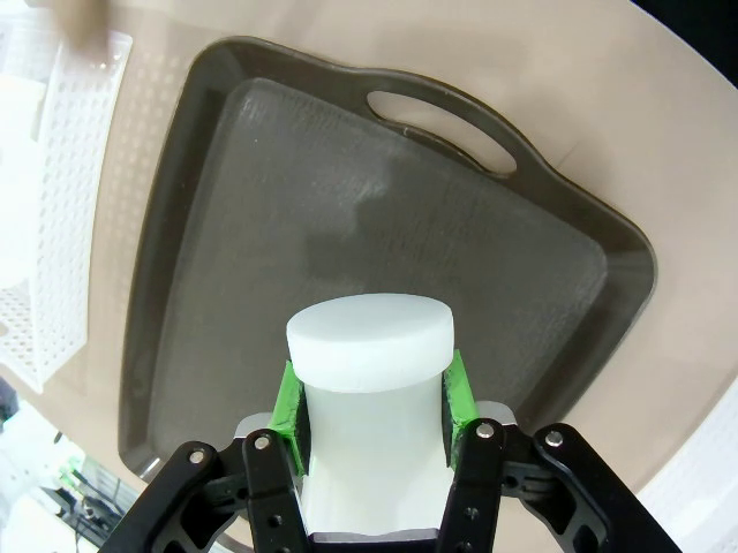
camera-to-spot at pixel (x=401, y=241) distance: 23.5cm
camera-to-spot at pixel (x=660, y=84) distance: 17.6cm
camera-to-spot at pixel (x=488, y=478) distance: 8.3cm
